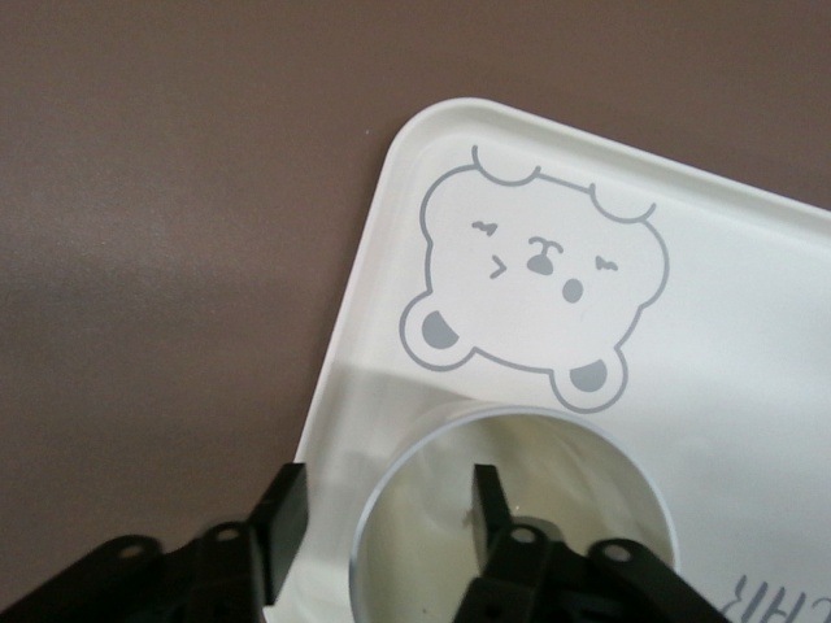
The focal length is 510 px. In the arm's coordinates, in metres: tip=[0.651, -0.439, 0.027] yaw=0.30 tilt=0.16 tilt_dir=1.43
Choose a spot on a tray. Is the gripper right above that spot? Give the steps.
Tray: at (549, 265)
Where the gripper would land: (388, 489)
Offset right in the picture ≈ 0.067 m
Offset up in the picture ≈ 0.083 m
Picture right, in the arm's axes = (cos(yaw), sin(yaw)) = (cos(0.30), sin(0.30)) = (0.955, 0.296)
Picture up, in the arm's axes = (-sin(yaw), cos(yaw)) = (-0.296, 0.955)
Move = offset right * picture right + offset up * picture up = 0.067 * (0.955, 0.296) + 0.083 * (-0.296, 0.955) = (0.039, 0.099) m
Goal = tip + move = (0.651, -0.439) + (0.039, 0.099) = (0.690, -0.340) m
Length of the move = sqrt(0.039^2 + 0.099^2) = 0.106 m
Lined up (within 0.02 m)? 0.106 >= 0.02, so no
